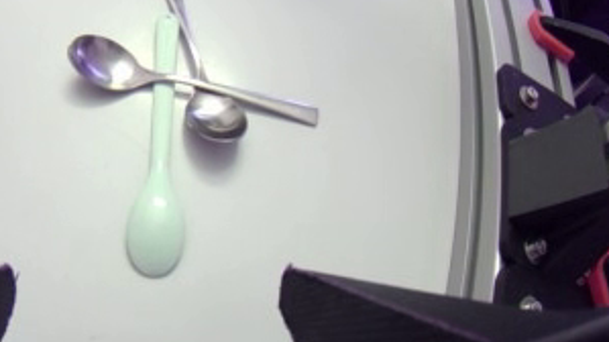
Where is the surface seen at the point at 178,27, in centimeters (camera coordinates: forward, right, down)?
(23.9, -6.6, -8.0)

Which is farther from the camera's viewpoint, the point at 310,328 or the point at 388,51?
the point at 388,51

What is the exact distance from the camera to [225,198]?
0.678 feet

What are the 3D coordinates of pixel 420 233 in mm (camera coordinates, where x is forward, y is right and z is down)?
(236, 62, 31)

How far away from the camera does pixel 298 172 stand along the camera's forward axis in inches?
8.88

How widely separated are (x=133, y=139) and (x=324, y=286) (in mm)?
144

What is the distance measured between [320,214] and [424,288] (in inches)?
2.60

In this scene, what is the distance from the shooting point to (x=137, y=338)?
0.168 meters

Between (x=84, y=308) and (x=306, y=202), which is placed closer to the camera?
(x=84, y=308)

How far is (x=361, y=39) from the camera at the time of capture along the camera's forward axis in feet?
0.921

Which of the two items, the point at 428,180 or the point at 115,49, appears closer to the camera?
the point at 115,49

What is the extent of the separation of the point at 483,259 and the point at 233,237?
0.394 ft

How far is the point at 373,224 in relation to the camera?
0.228 m

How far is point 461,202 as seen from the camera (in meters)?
0.248

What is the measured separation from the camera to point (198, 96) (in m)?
0.215

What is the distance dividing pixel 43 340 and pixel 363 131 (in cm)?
18.7

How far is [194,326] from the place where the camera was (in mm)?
179

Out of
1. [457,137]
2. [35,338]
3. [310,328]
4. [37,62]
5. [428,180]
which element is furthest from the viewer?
[457,137]

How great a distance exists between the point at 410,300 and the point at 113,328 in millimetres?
136

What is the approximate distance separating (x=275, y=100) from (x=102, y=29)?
0.101m

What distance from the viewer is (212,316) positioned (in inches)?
7.22

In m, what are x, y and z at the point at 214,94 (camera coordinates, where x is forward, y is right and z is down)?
(0.221, -0.043, -0.037)

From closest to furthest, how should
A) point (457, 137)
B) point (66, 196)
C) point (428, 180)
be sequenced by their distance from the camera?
point (66, 196), point (428, 180), point (457, 137)
